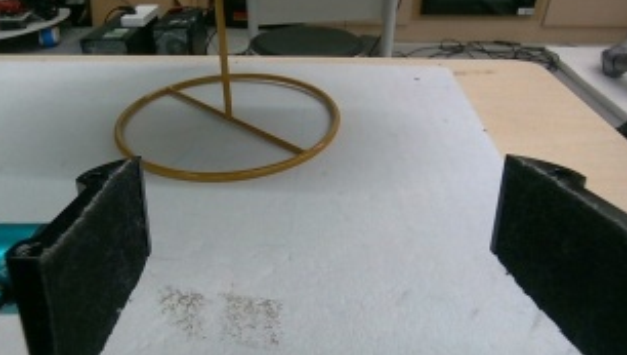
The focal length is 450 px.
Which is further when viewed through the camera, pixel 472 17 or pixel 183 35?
pixel 472 17

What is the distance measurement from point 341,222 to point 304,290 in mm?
48

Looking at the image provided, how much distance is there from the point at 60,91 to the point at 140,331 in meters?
0.274

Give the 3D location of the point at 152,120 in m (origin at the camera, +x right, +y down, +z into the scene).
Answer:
(-0.117, -0.042, 0.313)

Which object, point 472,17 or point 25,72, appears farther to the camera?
point 472,17

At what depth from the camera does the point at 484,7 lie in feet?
8.120

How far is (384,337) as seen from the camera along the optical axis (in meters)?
0.171

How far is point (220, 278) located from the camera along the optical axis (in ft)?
0.631

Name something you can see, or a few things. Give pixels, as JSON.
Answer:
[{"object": "ring", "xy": [226, 128]}]

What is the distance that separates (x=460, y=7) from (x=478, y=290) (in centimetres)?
259.5

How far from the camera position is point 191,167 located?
0.866 ft

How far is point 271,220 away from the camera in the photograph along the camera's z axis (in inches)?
8.88

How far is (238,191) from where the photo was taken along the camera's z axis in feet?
0.802

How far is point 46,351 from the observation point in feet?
0.205

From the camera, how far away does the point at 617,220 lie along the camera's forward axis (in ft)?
0.241

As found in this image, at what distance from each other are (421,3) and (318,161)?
2.466m

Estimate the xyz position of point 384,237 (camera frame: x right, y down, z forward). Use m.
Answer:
(0.033, 0.028, 0.217)

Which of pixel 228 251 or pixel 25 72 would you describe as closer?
pixel 228 251
